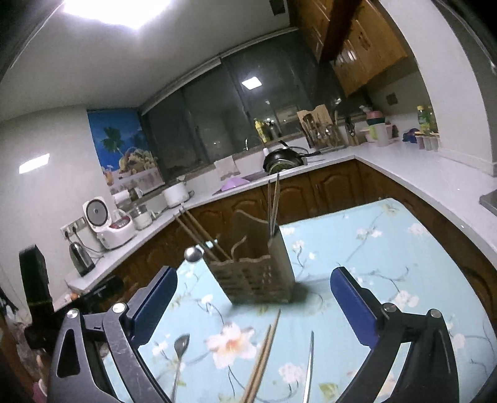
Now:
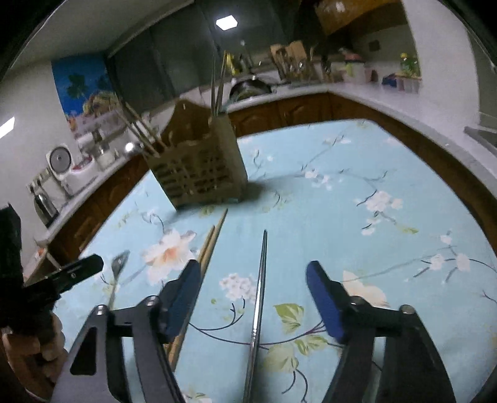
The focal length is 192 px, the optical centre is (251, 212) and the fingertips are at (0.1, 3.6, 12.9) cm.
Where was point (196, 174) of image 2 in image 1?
[254, 282]
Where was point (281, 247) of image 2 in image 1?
[324, 344]
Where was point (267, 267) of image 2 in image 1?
[314, 359]
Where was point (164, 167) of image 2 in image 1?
[224, 273]
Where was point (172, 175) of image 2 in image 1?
[232, 280]
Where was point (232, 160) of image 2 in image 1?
[284, 271]
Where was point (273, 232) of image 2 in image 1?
[319, 332]
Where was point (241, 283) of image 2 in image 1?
[295, 370]
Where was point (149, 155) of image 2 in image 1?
[210, 261]
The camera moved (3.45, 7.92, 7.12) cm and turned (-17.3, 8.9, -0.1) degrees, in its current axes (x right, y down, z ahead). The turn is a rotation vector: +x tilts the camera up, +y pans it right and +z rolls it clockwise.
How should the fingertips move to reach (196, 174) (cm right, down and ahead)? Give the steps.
Match in image 1: (254, 282)
Lens distortion: too large to triangulate
Estimated depth ~ 27.2 cm
Right of the camera ~ -8.1 cm
Down from the camera ~ -5.6 cm
From the fingertips = (right, down, depth) - fingertips = (-8.1, -5.6, 27.2) - (0.1, 3.6, 12.9) = (-8.2, -9.2, 14.3) cm
Between the fingers? no
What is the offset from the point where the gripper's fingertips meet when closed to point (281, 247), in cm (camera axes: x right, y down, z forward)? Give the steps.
Match in image 1: (324, 344)
Lens distortion: too large to triangulate
Estimated depth ~ 19.7 cm
Right of the camera = (x - centre x) * depth / focal length = (281 - 251) * 19.7 / 192 = 3.1 cm
Down from the camera = (y - centre y) * depth / focal length = (247 - 212) * 19.7 / 192 = 3.6 cm
From the fingertips = (right, down, depth) - fingertips = (3.1, 3.6, 19.7) - (0.1, 3.6, 12.9) = (3.0, 0.0, 6.8) cm
Between the fingers? no
